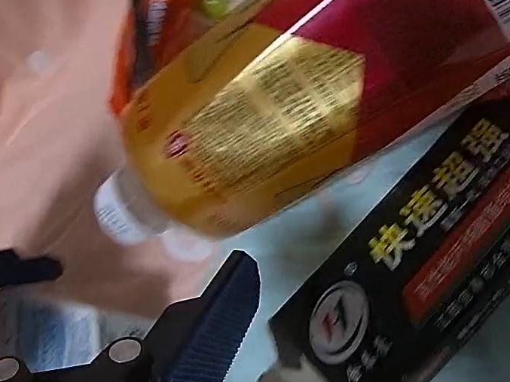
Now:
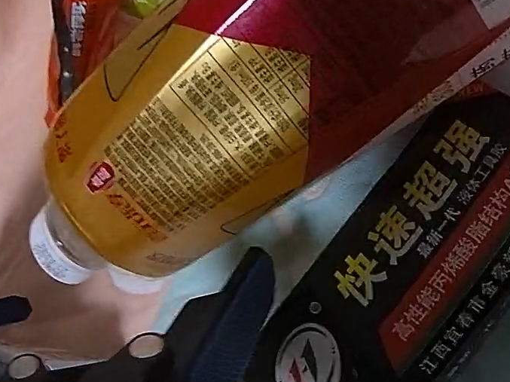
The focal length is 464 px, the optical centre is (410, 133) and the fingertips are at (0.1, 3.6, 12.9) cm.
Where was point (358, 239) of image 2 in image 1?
[392, 214]
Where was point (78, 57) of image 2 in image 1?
[154, 47]
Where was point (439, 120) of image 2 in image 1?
[467, 117]
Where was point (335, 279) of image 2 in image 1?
[369, 246]
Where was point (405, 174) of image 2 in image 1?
[436, 161]
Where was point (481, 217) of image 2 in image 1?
[497, 199]
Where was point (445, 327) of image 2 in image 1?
[459, 290]
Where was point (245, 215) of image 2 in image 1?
[296, 188]
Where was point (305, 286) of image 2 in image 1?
[341, 253]
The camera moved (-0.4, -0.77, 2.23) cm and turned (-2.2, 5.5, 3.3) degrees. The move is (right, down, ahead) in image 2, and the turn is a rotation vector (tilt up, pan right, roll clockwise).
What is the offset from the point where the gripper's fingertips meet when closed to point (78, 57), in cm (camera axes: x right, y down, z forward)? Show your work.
Same point in image 1: (154, 47)
Lens distortion: too large to triangulate
Depth by eye ≈ 13.2 cm
Right of the camera ≈ -11.7 cm
Down from the camera ≈ -2.7 cm
Offset = (right, down, depth) - fingertips = (-11.7, -2.7, 13.2) - (0.1, 3.6, 12.9) = (-11.8, -6.3, 0.3) cm
Is that point where the fingertips would close? no
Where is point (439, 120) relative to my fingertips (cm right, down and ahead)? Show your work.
Same point in image 1: (467, 117)
Lens distortion: small
Without the rotation = (467, 117) rotated by (2.2, -5.5, -3.3) degrees = (421, 97)
Parallax in y = 97 - 120 = -23 px
Pixels from centre = 97 - 133 = -36 px
Depth = (focal length * move down - pixels from centre * move ahead) / parallax = (464 * (-0.77) - (-36) * 2.23) / (-23) = (-357.28 - (-80.28)) / (-23) = -277 / (-23) = 12.0 cm
Right of the camera = (x - centre x) * depth / focal length = (439 - 410) * 12.0 / 464 = 0.8 cm
Down from the camera = (y - centre y) * depth / focal length = (120 - 133) * 12.0 / 464 = -0.3 cm
Offset = (right, down, depth) - fingertips = (0.8, -0.3, 12.0) - (0.1, 3.6, 12.9) = (0.7, -3.9, -0.9) cm
Is that point where the fingertips would close? no
